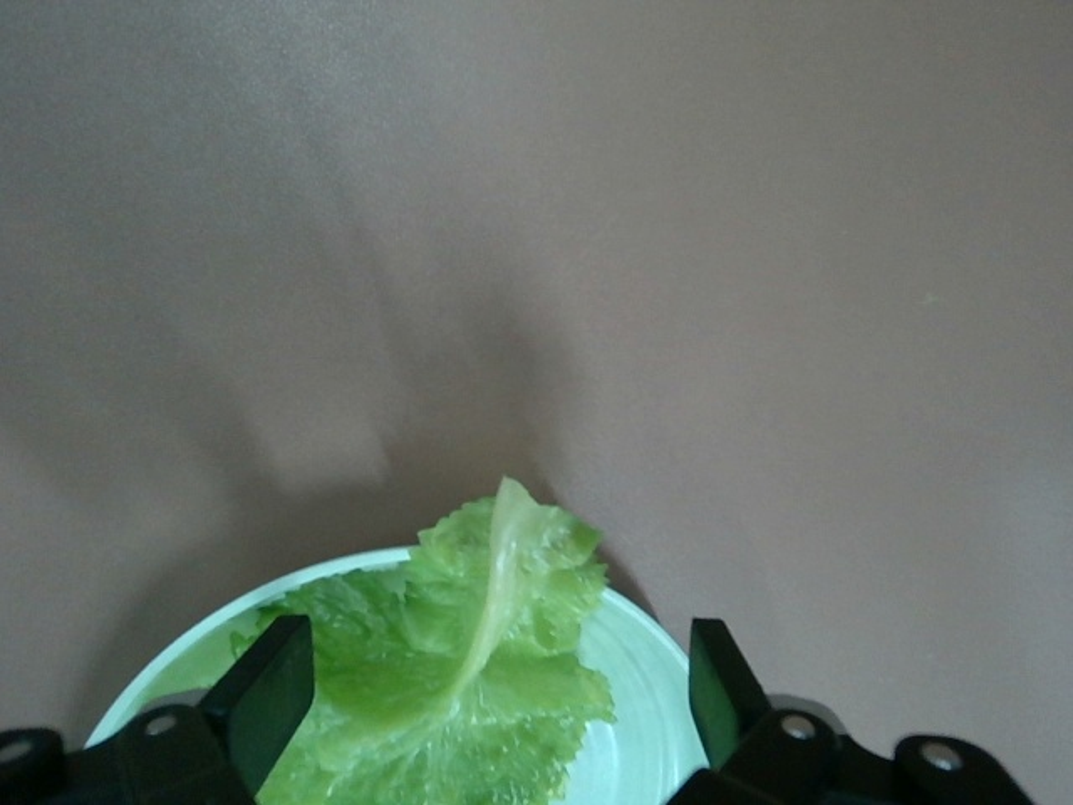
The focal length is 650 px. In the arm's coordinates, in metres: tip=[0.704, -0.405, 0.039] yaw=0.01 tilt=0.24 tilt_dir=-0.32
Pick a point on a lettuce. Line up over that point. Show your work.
Lettuce: at (455, 673)
Spot straight below the gripper: (495, 636)
Error right in the picture ≈ -0.011 m
Error up in the picture ≈ -0.014 m
Picture right, in the arm's axes = (cos(yaw), sin(yaw)) = (cos(0.01), sin(0.01)) = (1.000, 0.010)
Picture up, in the arm's axes = (-sin(yaw), cos(yaw)) = (-0.010, 1.000)
Move = error right × picture right + error up × picture up = -0.011 × (1.000, 0.010) + (-0.014) × (-0.010, 1.000) = (-0.011, -0.014) m
Target = tip + move = (0.704, -0.405) + (-0.011, -0.014) = (0.693, -0.419) m
Distance to move = √((-0.011)² + (-0.014)²) = 0.018 m
Lined up already (within 0.02 m)? 0.018 < 0.02, so yes
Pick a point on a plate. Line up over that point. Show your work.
Plate: at (658, 673)
Spot straight below the gripper: (495, 636)
Error right in the picture ≈ 0.055 m
Error up in the picture ≈ -0.031 m
Picture right, in the arm's axes = (cos(yaw), sin(yaw)) = (cos(0.01), sin(0.01)) = (1.000, 0.010)
Picture up, in the arm's axes = (-sin(yaw), cos(yaw)) = (-0.010, 1.000)
Move = error right × picture right + error up × picture up = 0.055 × (1.000, 0.010) + (-0.031) × (-0.010, 1.000) = (0.055, -0.030) m
Target = tip + move = (0.704, -0.405) + (0.055, -0.030) = (0.759, -0.435) m
Distance to move = √(0.055² + (-0.030)²) = 0.063 m
Lined up already (within 0.02 m)? 0.063 ≥ 0.02, so no
